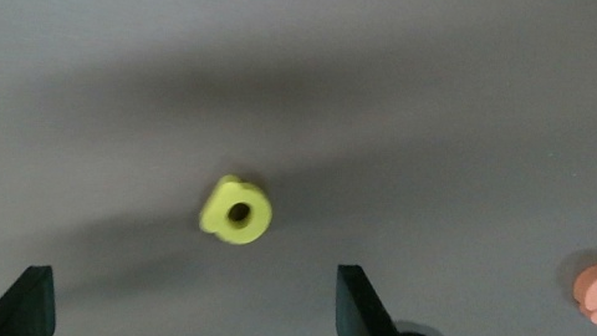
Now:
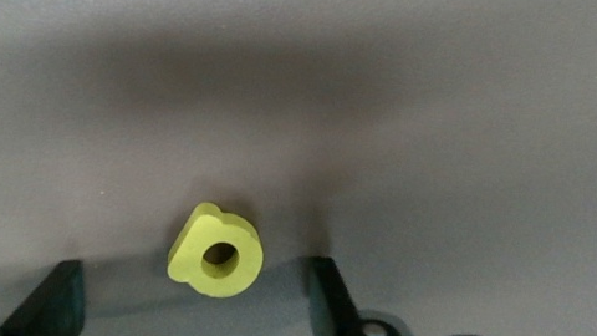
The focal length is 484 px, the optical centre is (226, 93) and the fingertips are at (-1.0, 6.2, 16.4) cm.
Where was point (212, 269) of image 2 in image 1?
[233, 222]
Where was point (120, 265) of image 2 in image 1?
[164, 221]
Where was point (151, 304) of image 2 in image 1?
[187, 250]
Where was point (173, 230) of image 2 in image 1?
[205, 194]
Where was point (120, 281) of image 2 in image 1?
[164, 232]
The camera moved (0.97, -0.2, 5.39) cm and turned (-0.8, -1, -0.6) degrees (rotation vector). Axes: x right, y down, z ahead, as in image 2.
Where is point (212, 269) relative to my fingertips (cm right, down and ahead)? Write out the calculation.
Same point in image 1: (233, 222)
Lens distortion: small
Without the rotation = (233, 222) rotated by (0.8, 1, 0.6) degrees = (240, 215)
Disparity in y = 215 − 269 = -54 px
Pixels from centre = 215 − 93 = 122 px
Depth = (focal length × move down − pixels from centre × move ahead) / disparity = (484 × (-0.2) − 122 × 5.39) / (-54) = (-96.8 − 657.58) / (-54) = -754.38 / (-54) = 14.0 cm
Right of the camera = (x − centre x) × depth / focal length = (212 − 226) × 14.0 / 484 = -0.4 cm
Down from the camera = (y − centre y) × depth / focal length = (269 − 93) × 14.0 / 484 = 5.1 cm
Offset = (right, down, depth) − fingertips = (-0.4, 5.1, 14.0) − (-1.0, 6.2, 16.4) = (0.6, -1.1, -2.4) cm
Would the fingertips close on that exact spot? maybe
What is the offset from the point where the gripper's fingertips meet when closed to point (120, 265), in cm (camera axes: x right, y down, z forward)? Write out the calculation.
Same point in image 1: (164, 221)
Lens distortion: small
Without the rotation = (164, 221) rotated by (0.8, 1, 0.6) degrees = (171, 213)
Disparity in y = 213 − 265 = -52 px
Pixels from centre = 213 − 93 = 120 px
Depth = (focal length × move down − pixels from centre × move ahead) / disparity = (484 × (-0.2) − 120 × 5.39) / (-52) = (-96.8 − 646.8) / (-52) = -743.6 / (-52) = 14.3 cm
Right of the camera = (x − centre x) × depth / focal length = (120 − 226) × 14.3 / 484 = -3.1 cm
Down from the camera = (y − centre y) × depth / focal length = (265 − 93) × 14.3 / 484 = 5.1 cm
Offset = (right, down, depth) − fingertips = (-3.1, 5.1, 14.3) − (-1.0, 6.2, 16.4) = (-2.1, -1.1, -2.1) cm
Would the fingertips close on that exact spot? maybe
